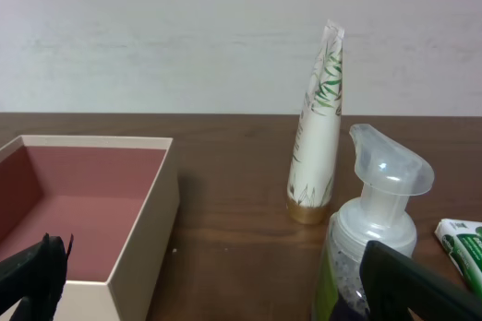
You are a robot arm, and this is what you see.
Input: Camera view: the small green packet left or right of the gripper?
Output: right
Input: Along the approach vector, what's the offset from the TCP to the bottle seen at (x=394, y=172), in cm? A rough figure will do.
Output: 5cm
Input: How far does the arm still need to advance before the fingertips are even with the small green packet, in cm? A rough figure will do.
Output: 15cm
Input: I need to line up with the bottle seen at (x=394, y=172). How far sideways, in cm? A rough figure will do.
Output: 9cm to the right
